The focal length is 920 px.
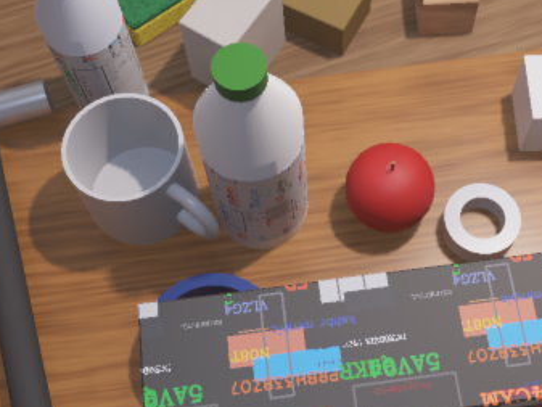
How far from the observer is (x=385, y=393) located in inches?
12.91

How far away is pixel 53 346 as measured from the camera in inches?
25.00

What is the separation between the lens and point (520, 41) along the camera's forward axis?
0.712m

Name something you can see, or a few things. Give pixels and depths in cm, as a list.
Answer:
- box [234,18]: 64.6 cm

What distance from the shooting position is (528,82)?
639mm

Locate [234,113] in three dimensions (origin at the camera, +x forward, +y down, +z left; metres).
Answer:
(0.513, -0.050, 0.020)

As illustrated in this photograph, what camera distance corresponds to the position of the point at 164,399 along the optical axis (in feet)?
1.090

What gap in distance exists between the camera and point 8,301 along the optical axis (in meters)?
0.623

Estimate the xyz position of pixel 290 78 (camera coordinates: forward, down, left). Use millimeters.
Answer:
(710, -97, -15)

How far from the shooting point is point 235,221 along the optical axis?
2.024 feet

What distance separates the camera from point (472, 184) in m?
0.665
